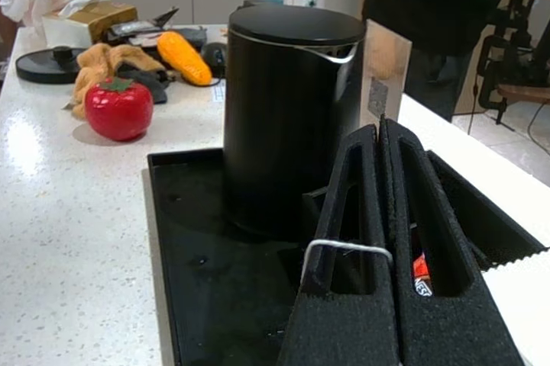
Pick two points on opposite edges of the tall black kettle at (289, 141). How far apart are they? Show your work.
Actual size ≈ 20.9 cm
Opposite edges: (284, 238), (297, 7)
Apparent size = √((297 - 284)² + (238 - 7)²) = 231 px
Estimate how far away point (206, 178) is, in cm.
53.5
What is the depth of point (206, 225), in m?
0.458
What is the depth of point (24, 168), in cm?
52.9
